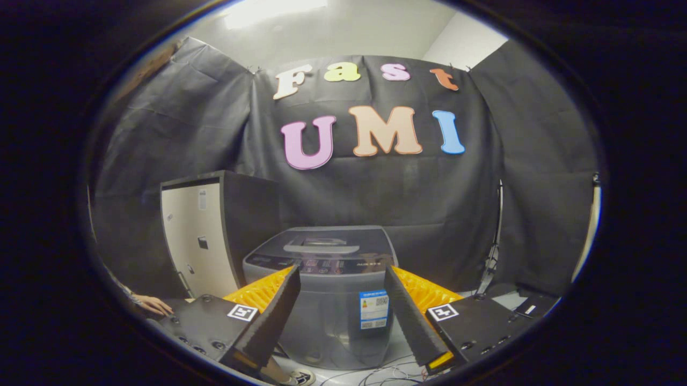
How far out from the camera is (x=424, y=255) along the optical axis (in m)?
0.768

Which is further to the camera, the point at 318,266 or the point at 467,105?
the point at 467,105

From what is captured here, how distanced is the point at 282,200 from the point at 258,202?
39.8cm

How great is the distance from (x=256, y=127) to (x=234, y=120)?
0.153m

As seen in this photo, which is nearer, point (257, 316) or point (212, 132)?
point (257, 316)

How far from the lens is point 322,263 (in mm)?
363

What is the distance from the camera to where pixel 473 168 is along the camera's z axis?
2.378 feet

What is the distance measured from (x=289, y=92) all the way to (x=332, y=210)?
2.731ft

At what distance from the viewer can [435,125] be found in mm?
734

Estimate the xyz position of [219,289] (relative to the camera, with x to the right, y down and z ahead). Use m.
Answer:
(-0.348, 0.278, 0.319)

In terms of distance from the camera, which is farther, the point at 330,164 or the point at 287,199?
the point at 287,199

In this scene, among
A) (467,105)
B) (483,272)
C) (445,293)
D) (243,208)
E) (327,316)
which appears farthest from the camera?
(483,272)

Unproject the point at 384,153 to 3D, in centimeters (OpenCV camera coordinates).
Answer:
(16.3, -24.1, 75.7)

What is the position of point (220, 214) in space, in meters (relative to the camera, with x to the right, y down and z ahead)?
(-0.277, 0.037, 0.310)

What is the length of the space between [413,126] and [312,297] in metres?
0.858

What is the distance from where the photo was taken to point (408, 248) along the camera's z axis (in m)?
0.768

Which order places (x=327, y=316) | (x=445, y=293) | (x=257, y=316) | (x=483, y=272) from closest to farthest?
1. (x=257, y=316)
2. (x=445, y=293)
3. (x=327, y=316)
4. (x=483, y=272)

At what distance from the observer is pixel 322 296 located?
1.050 feet

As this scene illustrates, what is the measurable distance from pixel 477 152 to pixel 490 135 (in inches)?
8.23

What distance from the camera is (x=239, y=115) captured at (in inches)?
29.52

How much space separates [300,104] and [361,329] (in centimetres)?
113.0

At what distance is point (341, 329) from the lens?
0.334 m

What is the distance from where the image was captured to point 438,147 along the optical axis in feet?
2.428
